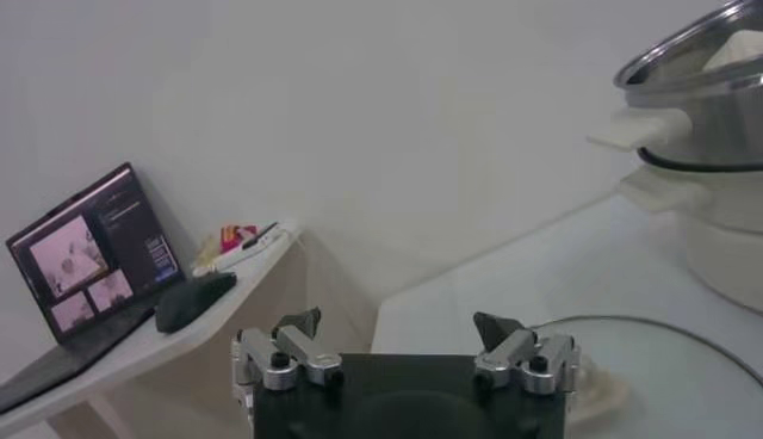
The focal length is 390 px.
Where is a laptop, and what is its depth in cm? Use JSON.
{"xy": [93, 257], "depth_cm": 76.3}
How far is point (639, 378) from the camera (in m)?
0.338
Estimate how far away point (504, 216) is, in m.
0.671
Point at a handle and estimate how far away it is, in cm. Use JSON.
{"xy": [639, 127], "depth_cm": 30.2}
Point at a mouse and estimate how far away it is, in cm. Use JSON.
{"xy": [192, 296], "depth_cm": 46.3}
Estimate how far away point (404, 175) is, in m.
0.674
